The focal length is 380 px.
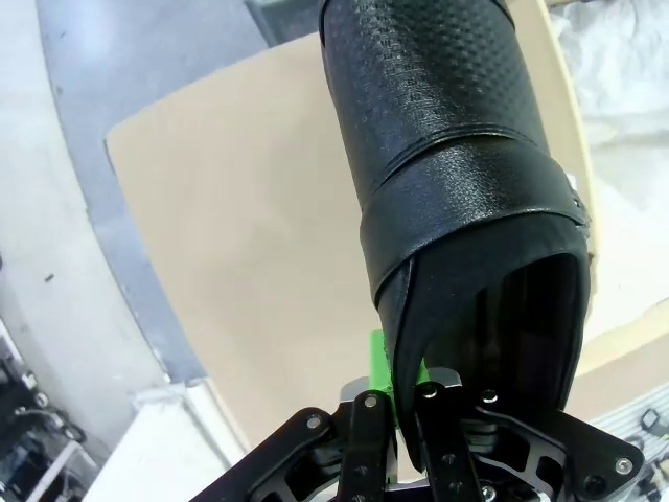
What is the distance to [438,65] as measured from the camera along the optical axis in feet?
0.315

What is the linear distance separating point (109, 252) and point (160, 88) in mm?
723

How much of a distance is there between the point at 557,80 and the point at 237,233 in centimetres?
33.2

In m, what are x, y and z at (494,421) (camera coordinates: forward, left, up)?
(0.094, -0.045, -0.046)

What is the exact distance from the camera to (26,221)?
139.1 cm

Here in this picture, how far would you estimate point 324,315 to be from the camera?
1.385ft

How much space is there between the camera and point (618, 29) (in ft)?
0.719

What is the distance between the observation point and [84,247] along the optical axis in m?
1.422

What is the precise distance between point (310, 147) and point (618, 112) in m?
0.291

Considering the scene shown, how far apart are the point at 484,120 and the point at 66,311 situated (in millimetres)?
2022

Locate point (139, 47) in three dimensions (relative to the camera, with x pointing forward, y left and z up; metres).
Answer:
(1.137, 0.738, 0.785)

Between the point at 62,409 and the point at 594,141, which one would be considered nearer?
the point at 594,141

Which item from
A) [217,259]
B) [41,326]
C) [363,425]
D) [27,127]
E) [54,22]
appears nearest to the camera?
[363,425]

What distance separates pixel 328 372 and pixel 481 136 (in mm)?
402

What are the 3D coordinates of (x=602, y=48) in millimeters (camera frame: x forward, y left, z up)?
(227, -223, 175)

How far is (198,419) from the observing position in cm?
163.1

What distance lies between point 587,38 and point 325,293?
0.363m

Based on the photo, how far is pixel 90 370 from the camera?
1.654m

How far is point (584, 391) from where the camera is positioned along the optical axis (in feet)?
1.480

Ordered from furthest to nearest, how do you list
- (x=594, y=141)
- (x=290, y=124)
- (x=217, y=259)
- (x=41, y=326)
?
(x=41, y=326)
(x=217, y=259)
(x=290, y=124)
(x=594, y=141)

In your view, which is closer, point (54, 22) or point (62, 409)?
point (54, 22)

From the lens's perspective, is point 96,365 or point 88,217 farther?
point 96,365

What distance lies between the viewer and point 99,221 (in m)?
1.385
